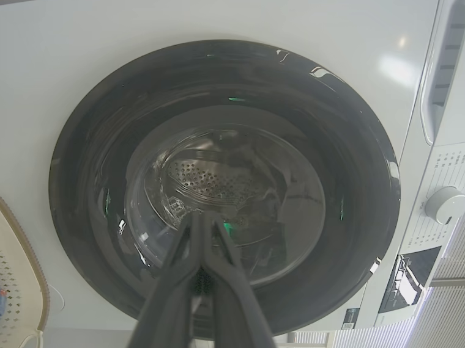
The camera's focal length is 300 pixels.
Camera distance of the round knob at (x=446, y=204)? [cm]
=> 42.0
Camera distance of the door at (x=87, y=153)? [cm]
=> 38.5
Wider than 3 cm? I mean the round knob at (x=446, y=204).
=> yes
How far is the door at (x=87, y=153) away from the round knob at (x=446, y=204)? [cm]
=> 50.2
